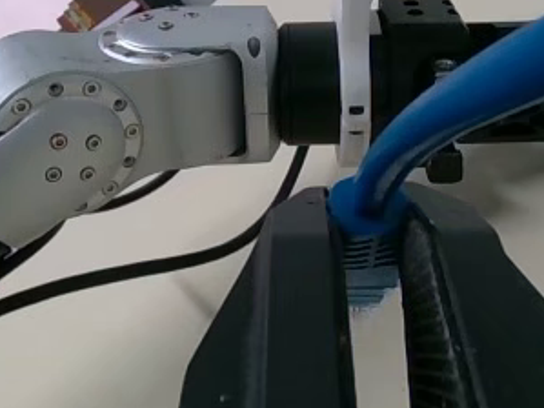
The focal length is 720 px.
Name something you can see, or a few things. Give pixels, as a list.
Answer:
- thin light-blue cable (392, 193)

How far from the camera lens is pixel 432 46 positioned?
0.240 meters

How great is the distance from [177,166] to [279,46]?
0.057 metres

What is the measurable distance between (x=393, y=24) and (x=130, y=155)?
10.1 centimetres

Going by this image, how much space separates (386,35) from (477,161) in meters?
0.077

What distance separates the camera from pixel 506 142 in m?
0.286

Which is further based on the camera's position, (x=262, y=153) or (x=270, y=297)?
(x=262, y=153)

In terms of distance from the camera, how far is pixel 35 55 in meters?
0.231

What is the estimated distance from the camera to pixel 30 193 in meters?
0.241

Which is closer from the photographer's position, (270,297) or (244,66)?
(270,297)

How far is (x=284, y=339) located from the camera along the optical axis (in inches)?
2.60

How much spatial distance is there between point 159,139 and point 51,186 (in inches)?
1.55

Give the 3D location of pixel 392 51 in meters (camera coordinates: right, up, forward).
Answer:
(0.040, 0.051, 0.239)

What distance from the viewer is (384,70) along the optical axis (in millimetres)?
244

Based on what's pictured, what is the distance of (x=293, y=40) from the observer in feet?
0.840

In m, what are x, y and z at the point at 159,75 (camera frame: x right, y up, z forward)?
(-0.038, 0.043, 0.240)

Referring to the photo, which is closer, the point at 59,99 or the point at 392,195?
the point at 392,195

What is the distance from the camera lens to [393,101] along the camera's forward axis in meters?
0.247
